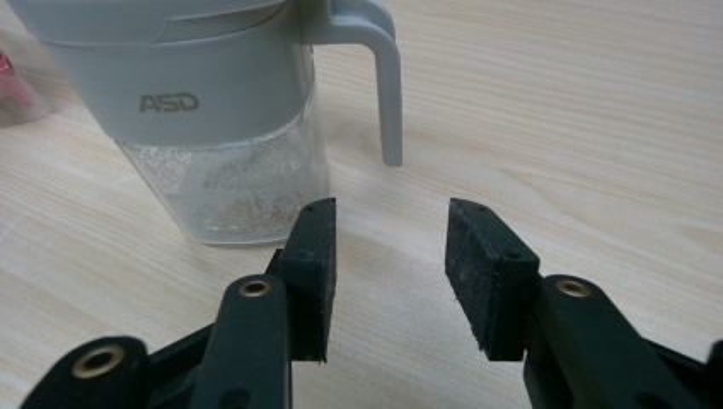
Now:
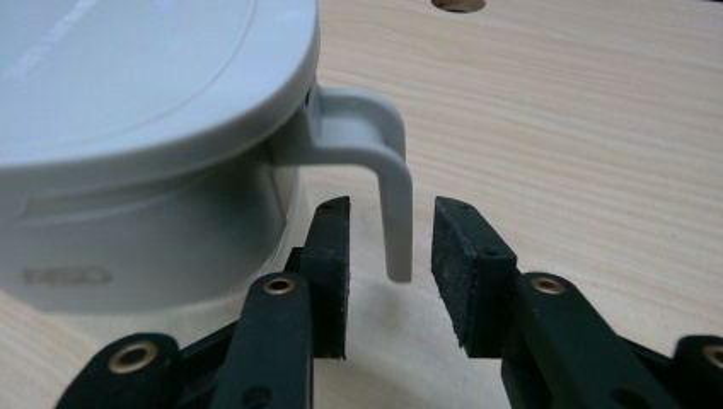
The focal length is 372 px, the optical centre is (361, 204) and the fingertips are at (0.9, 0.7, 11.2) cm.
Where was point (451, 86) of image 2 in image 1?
[437, 35]
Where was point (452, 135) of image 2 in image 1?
[438, 74]
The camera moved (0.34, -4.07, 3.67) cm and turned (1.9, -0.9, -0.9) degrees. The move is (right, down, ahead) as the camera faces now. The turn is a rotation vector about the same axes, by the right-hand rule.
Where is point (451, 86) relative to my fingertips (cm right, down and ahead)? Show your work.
In image 1: (437, 35)
Lens distortion: small
Corrected for the turn = (437, 35) rotated by (-1.9, 0.9, 0.9) degrees = (444, 50)
Disparity in y = 50 − 86 = -36 px
Pixels from centre = 50 − 204 = -154 px
Depth = (focal length × move down − pixels from centre × move ahead) / disparity = (372 × (-4.07) − (-154) × 3.67) / (-36) = (-1514.04 − (-565.18)) / (-36) = -948.86 / (-36) = 26.4 cm
Right of the camera = (x − centre x) × depth / focal length = (451 − 361) × 26.4 / 372 = 6.4 cm
Down from the camera = (y − centre y) × depth / focal length = (86 − 204) × 26.4 / 372 = -8.4 cm
Offset = (right, down, depth) − fingertips = (6.4, -8.4, 26.4) − (0.9, 0.7, 11.2) = (5.5, -9.1, 15.2) cm
Between the fingers? no
